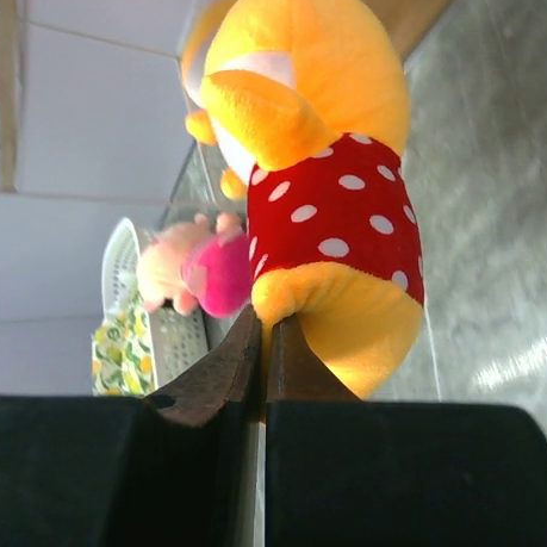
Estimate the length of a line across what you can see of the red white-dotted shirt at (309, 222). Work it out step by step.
Real span ≈ 5.5 cm
Edge pixels: (249, 226), (414, 217)
Span in the image = √((414 - 249)² + (226 - 217)²) = 165 px
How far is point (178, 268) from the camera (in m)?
0.528
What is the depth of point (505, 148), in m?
0.274
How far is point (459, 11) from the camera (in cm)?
29.7
